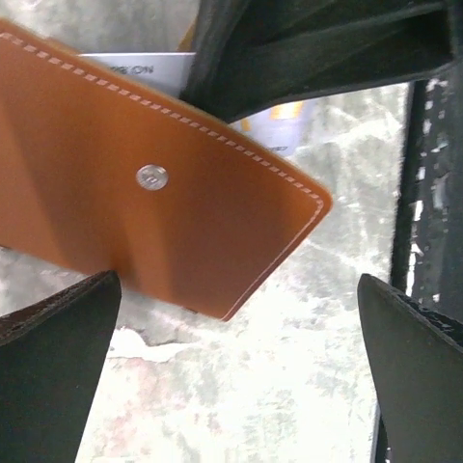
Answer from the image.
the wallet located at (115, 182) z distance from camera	5 inches.
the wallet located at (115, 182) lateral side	Left.
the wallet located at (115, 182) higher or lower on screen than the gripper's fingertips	Higher.
